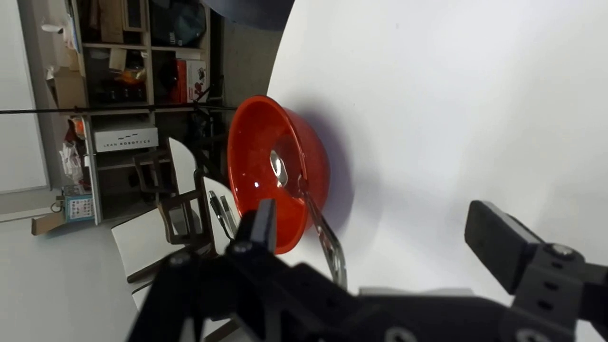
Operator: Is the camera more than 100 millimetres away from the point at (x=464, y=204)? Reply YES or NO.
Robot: YES.
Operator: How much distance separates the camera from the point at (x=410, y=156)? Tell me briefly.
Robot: About 277 millimetres from the camera.
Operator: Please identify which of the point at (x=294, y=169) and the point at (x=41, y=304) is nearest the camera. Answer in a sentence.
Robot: The point at (x=294, y=169) is closer to the camera.
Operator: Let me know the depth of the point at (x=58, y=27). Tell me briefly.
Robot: 1668 millimetres, roughly.
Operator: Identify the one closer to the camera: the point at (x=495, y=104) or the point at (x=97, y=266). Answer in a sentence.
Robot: Pretty sure it's the point at (x=495, y=104).
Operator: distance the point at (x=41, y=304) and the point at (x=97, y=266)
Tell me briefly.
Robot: About 269 millimetres, straight-line.
